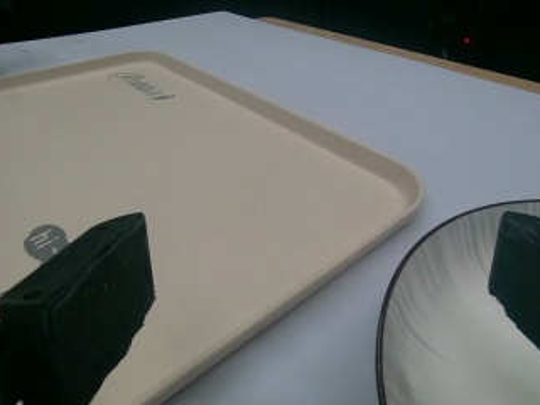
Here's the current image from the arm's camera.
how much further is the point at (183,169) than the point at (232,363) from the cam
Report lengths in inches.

Roughly 4.0 inches.

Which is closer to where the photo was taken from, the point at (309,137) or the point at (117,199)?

The point at (117,199).

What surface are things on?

They are on a white tabletop with a light brown edge.

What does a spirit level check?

Whether a surface is level

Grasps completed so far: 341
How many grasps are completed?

341 grasps

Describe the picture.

A beige tray with printed writing and a pale, dark-rimmed round dish sit on a white table, with dark gripper fingers in front.

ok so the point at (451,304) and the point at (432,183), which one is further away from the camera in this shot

The point at (432,183).

